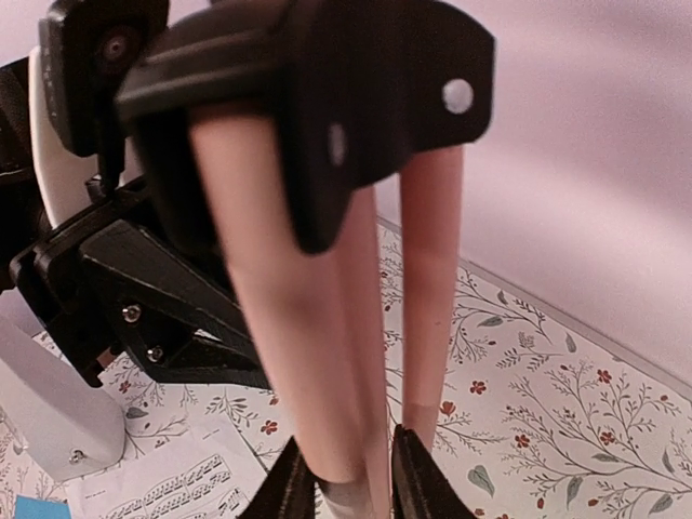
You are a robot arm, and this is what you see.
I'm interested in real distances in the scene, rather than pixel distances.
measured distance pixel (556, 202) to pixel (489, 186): 9.5 cm
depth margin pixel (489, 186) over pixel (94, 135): 35.2 cm
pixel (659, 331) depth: 31.0 cm
